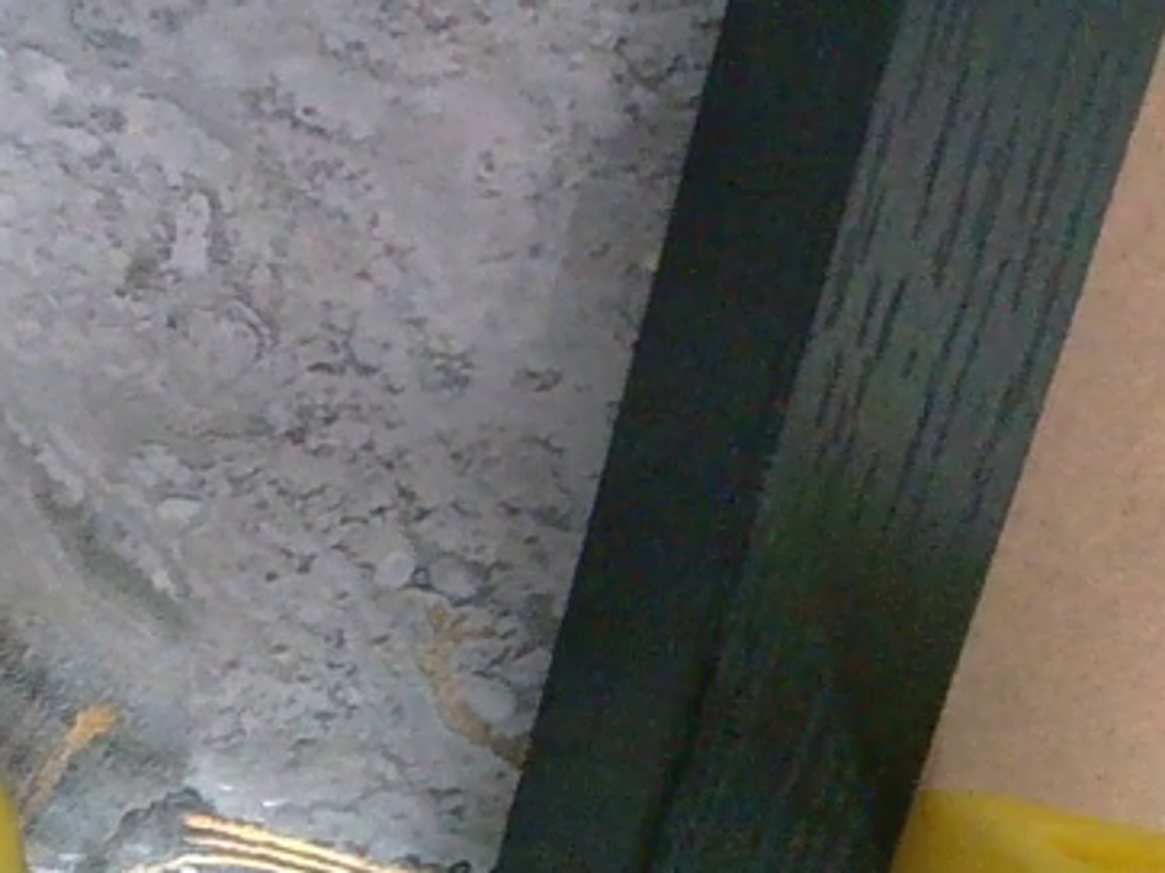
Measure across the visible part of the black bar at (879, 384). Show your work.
Physical span ≈ 2.7 cm
Edges: (650, 309), (1028, 433)
Apparent span = √((1028 − 650)² + (433 − 309)²) = 398 px
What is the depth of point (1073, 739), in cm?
11.7
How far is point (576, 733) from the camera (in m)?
0.096
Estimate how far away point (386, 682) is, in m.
0.103
